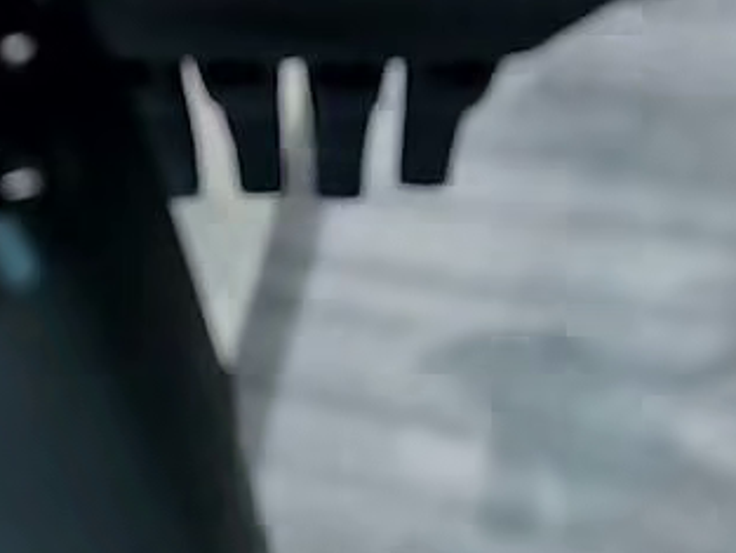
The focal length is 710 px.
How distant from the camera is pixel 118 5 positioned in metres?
0.06

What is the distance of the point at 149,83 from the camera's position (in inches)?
4.10

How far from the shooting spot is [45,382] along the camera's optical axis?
0.06 meters

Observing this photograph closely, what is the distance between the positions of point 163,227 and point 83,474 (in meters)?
0.03

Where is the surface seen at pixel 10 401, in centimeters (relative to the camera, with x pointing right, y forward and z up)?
(-3.2, 6.3, -1.1)

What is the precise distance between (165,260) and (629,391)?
0.62 m

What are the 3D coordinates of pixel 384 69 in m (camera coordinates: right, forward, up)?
(0.002, 0.101, 0.030)

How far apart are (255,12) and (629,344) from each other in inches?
24.90

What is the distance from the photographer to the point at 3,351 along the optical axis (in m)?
0.06

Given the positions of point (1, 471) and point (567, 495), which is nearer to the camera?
point (1, 471)

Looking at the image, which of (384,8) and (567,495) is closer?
(384,8)

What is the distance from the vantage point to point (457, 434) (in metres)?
0.66

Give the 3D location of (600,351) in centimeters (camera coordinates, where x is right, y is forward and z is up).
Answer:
(20.5, 64.7, -6.5)

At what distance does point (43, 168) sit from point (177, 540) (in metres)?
0.04

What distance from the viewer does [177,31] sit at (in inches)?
2.66

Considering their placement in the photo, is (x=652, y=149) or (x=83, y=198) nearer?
(x=83, y=198)

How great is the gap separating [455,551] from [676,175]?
1.277 ft

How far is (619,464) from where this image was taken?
2.077 feet

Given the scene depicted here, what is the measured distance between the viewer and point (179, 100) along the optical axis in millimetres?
116

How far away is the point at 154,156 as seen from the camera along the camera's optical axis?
7.5cm

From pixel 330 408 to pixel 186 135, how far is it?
0.57 metres
